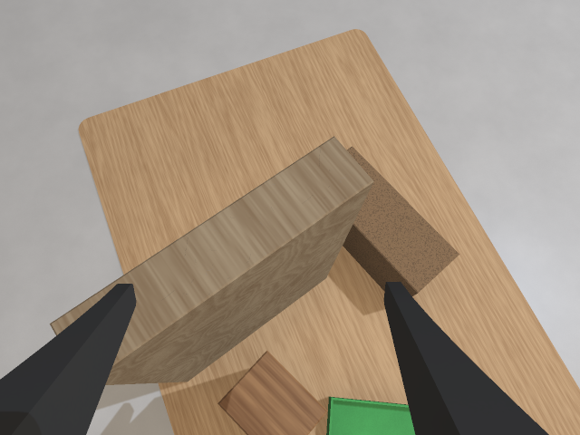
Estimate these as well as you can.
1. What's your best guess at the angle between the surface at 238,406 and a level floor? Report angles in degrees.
about 0 deg
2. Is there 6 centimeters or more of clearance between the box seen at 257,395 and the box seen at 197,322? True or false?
false
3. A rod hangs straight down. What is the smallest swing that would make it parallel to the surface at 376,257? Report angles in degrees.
about 0 deg
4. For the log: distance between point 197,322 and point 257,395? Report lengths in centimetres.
about 5 centimeters
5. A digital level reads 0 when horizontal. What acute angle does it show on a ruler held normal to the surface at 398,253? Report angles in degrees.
about 90 deg
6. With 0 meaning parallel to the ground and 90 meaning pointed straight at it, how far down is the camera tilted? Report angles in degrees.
about 70 deg
